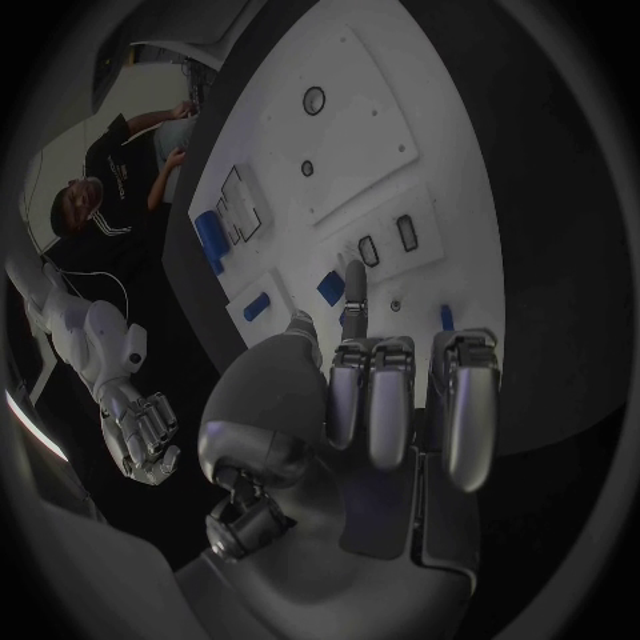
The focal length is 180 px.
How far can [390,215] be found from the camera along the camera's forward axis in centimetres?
13.2

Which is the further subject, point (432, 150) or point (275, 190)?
point (275, 190)

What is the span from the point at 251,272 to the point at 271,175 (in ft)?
0.386

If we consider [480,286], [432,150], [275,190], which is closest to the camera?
[432,150]

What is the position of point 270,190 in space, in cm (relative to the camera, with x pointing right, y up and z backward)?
(-5.9, 11.6, -17.7)

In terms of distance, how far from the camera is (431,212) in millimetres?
115

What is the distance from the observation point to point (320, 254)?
17.7 centimetres

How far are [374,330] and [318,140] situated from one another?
0.162 m

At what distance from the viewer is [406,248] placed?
137 mm

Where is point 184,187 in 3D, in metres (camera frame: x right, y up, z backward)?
(-0.261, 0.201, -0.247)

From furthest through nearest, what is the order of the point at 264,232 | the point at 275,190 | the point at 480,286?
the point at 264,232, the point at 275,190, the point at 480,286

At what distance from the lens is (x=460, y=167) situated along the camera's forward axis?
0.094 m

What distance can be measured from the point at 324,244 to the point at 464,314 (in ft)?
0.481

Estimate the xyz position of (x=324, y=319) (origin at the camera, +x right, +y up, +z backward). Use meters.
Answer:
(0.002, 0.001, -0.223)

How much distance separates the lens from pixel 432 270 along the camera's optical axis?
140mm

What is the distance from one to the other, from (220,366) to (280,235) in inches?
18.37

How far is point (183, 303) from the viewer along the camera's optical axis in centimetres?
46.8

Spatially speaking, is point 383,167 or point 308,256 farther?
point 308,256

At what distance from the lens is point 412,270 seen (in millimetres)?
149

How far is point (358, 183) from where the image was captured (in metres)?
0.131

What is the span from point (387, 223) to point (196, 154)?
30.6cm

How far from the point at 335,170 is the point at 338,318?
128mm

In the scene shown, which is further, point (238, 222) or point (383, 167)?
point (238, 222)
